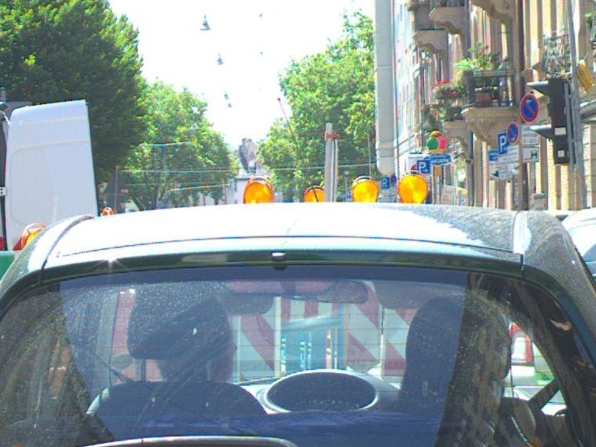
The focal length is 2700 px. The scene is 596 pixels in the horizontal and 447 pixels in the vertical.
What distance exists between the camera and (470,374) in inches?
223

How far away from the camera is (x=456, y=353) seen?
225 inches

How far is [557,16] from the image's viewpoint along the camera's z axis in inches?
2494

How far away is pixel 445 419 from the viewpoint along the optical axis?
5.05 m

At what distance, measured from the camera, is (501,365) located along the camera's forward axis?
4763 millimetres

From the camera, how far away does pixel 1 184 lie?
2505 cm

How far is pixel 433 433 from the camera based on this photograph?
5.68 m

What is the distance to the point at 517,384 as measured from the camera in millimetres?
5762

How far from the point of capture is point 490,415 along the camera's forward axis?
5.70m
